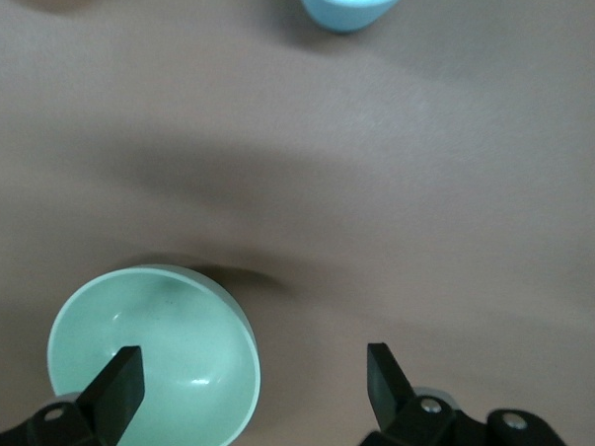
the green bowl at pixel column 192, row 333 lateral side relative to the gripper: left
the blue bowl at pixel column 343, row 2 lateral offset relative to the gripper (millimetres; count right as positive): +38
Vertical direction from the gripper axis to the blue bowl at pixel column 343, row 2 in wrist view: up
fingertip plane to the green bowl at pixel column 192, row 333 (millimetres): 105
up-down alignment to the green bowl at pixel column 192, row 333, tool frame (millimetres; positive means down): +40
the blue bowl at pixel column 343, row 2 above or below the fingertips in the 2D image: above
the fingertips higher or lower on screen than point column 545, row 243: lower
